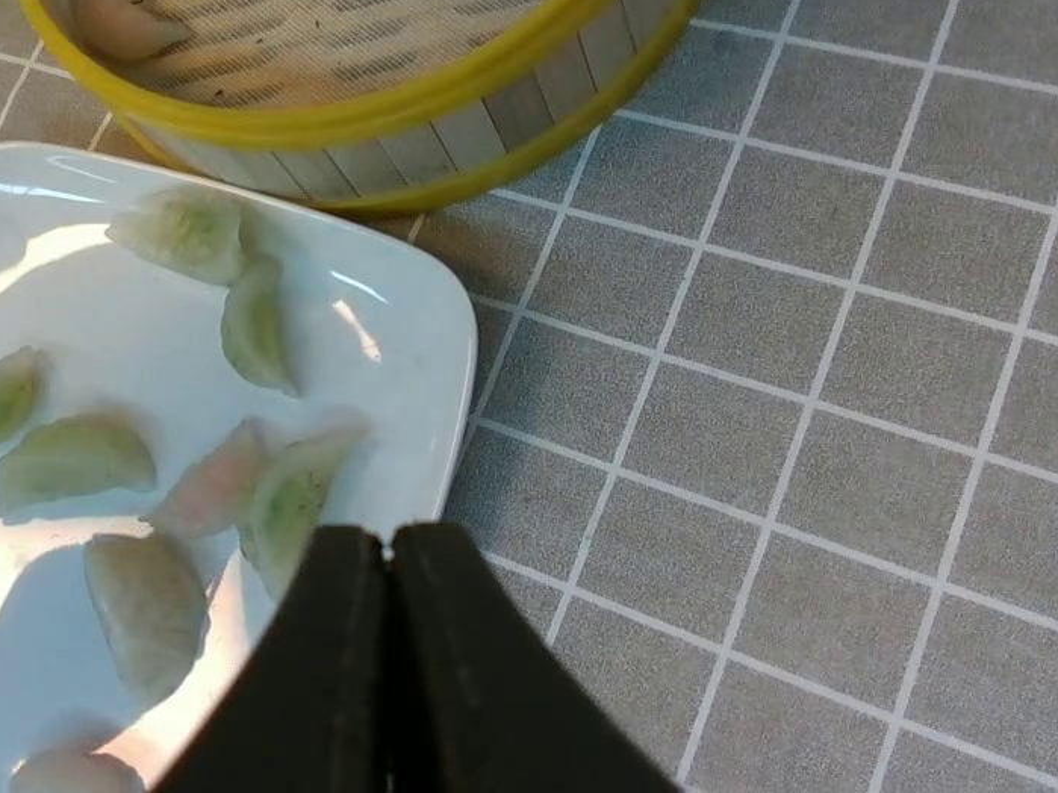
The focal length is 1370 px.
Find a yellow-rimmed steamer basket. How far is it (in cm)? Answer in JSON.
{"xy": [401, 147], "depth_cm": 44.4}
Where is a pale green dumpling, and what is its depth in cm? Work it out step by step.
Position in the image: (77, 457)
Opposite edges: (61, 420), (75, 497)
Span in the image = √((75 - 61)² + (497 - 420)²) = 78 px
Actual span ≈ 2.8 cm
Distance = focal length · actual span / span in the image = 1370 · 2.8 / 78 = 49.2 cm
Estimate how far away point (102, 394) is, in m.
0.494
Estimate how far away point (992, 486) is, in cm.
39.1
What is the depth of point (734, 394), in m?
0.425
